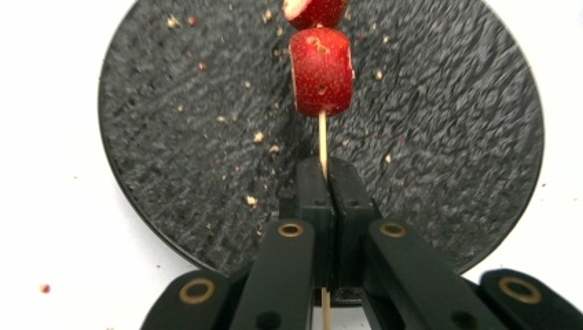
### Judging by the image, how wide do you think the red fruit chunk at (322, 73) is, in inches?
0.7 inches

